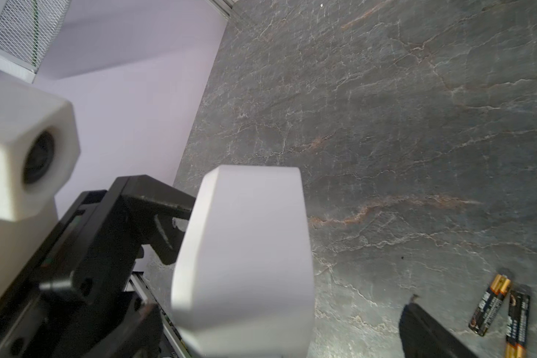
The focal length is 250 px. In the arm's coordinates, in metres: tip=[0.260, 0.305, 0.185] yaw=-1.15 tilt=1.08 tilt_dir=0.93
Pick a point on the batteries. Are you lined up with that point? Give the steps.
Batteries: at (516, 327)
Spot straight below the gripper: (417, 308)
Offset right in the picture: about 0.061 m
Offset up in the picture: about -0.009 m
Picture right, in the arm's axes = (cos(yaw), sin(yaw)) = (cos(-1.15), sin(-1.15)) = (0.408, -0.913)
Picture up, in the arm's axes = (-sin(yaw), cos(yaw)) = (0.913, 0.408)
Move = offset right * picture right + offset up * picture up = 0.061 * (0.408, -0.913) + (-0.009) * (0.913, 0.408) = (0.017, -0.059) m
Goal = tip + move = (0.260, 0.305) + (0.017, -0.059) = (0.277, 0.246) m
Length of the move = sqrt(0.017^2 + (-0.059)^2) = 0.061 m
Lined up (within 0.02 m)? 0.061 >= 0.02, so no
